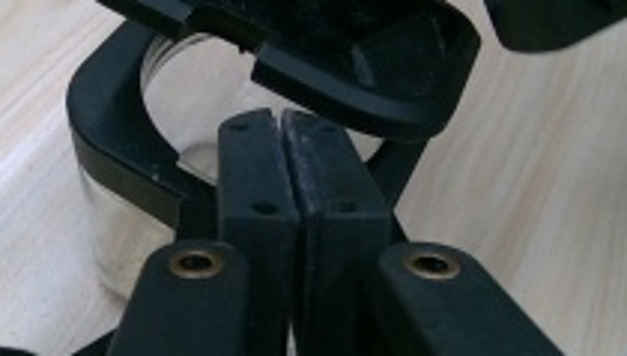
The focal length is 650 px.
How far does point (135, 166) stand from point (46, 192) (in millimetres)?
106

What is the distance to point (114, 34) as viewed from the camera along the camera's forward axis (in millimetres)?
144

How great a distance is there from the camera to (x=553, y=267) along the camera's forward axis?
0.777 ft

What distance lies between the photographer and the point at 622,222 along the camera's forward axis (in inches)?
10.02

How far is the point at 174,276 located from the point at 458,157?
0.20 metres

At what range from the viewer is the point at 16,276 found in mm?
192

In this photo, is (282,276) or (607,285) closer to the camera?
(282,276)

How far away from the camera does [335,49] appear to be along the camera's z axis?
12.9 centimetres

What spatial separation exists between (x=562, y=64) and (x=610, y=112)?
0.094 ft

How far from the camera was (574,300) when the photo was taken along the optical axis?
23.1 cm

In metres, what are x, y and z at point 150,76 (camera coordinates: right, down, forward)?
(-0.036, -0.022, 0.139)

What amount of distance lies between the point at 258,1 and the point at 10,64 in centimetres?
14.7

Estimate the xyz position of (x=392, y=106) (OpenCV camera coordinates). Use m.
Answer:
(0.014, -0.013, 0.124)

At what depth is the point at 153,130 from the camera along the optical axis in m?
0.13

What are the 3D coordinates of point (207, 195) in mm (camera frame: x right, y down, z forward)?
(-20, 3, 119)

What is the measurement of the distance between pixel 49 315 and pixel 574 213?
0.618ft

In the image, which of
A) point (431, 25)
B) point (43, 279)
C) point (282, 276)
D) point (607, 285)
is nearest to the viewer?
point (282, 276)

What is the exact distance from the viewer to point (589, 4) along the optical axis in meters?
0.13

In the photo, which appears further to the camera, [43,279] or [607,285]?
[607,285]

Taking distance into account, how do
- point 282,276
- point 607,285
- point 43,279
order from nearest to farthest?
point 282,276
point 43,279
point 607,285

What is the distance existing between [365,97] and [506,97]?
0.17m

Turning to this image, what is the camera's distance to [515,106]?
0.28 meters

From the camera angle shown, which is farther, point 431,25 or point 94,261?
point 94,261
